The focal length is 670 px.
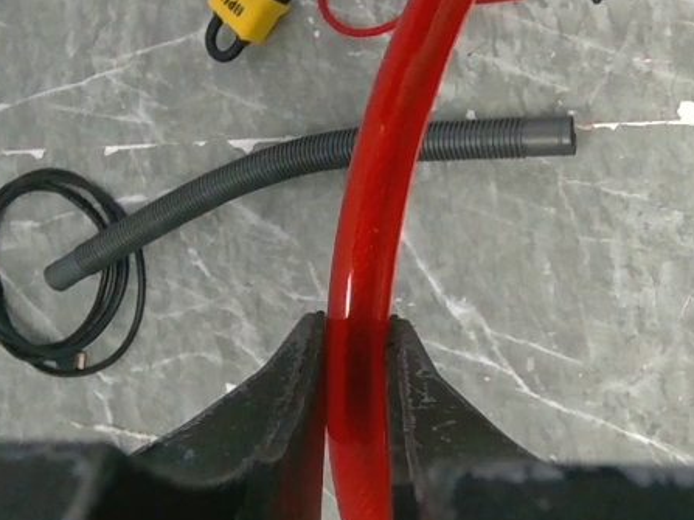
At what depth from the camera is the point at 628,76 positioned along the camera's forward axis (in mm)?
376

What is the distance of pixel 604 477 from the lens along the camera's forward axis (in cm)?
3.3

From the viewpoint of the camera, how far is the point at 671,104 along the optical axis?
0.368 meters

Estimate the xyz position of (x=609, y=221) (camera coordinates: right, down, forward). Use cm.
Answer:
(15.5, -2.3, 38.6)

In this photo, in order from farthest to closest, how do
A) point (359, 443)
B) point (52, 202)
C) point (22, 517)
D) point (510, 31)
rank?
point (52, 202), point (510, 31), point (359, 443), point (22, 517)

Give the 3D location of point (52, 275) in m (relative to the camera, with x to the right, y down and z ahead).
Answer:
(-0.221, 0.011, 0.517)

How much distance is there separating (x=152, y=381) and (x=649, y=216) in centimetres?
37.7

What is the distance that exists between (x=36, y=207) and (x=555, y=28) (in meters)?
0.426

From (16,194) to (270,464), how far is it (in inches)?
22.11

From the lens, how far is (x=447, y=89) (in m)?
0.419

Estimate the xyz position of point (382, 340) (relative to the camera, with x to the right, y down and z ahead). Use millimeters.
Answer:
(7, 16, 134)

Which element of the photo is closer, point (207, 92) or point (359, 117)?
point (359, 117)

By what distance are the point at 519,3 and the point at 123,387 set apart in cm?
40.5

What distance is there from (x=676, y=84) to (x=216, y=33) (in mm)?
305

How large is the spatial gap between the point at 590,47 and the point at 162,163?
12.32 inches

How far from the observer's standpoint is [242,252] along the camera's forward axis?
0.487 metres

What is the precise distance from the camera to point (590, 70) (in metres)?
0.384

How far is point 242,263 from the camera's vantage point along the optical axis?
48.8 cm

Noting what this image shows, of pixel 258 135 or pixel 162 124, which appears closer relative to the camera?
pixel 258 135

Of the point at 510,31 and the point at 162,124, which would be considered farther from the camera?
the point at 162,124

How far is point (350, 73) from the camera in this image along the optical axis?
44.5cm

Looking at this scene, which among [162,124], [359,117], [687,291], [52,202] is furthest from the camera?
[52,202]

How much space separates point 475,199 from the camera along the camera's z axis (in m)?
0.417
